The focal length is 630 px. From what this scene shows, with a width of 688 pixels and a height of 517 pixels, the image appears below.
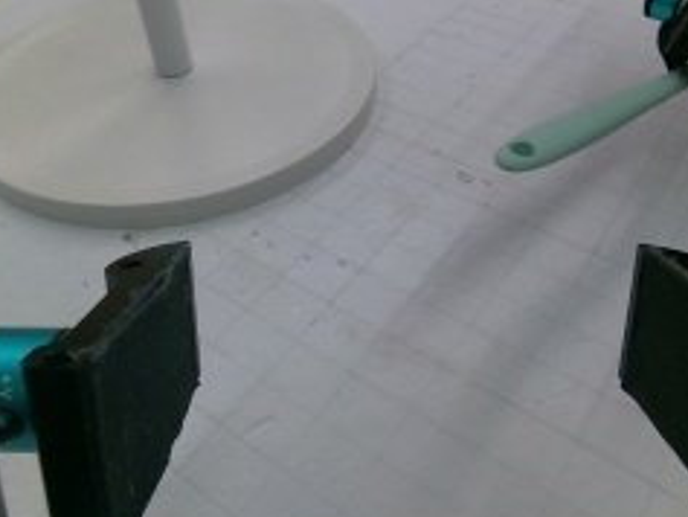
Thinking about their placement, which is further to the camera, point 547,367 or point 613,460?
point 547,367

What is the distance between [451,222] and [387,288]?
45 millimetres

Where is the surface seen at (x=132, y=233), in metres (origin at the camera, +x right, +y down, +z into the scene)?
(-0.087, -0.010, 0.259)

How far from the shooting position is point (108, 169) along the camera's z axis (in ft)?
0.891

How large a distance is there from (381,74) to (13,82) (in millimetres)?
190

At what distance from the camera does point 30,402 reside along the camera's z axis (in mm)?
69

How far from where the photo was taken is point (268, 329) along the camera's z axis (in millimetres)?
225

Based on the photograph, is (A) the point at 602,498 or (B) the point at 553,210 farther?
(B) the point at 553,210

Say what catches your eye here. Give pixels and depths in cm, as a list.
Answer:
- handle (587,129): 19.5 cm

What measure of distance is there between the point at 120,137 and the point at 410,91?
145mm

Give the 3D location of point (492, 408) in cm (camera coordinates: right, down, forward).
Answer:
(4.7, 4.8, 20.2)

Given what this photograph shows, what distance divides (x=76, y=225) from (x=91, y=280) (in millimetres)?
34

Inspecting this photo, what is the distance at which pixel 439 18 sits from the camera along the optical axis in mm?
376

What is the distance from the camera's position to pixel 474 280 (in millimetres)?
238

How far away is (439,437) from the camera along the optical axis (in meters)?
0.196

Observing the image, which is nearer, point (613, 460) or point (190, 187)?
point (613, 460)

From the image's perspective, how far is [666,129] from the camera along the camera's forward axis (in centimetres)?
29.8

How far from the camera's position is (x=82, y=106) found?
304mm
